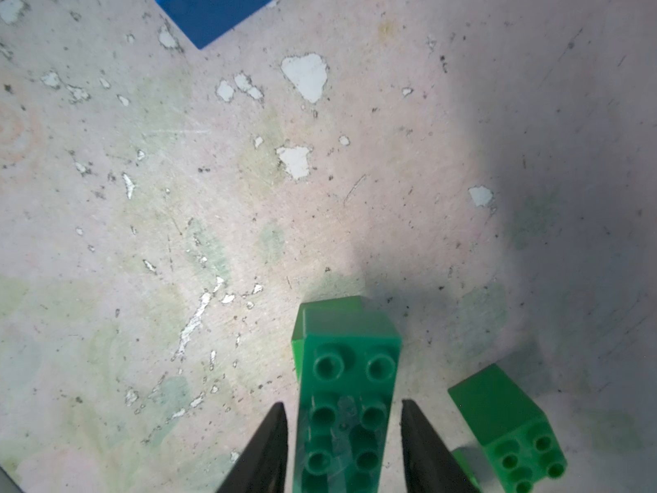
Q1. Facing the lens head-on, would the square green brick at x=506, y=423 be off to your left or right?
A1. left

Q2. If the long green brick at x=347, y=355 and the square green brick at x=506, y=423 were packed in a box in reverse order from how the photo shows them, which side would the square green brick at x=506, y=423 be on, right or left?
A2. left

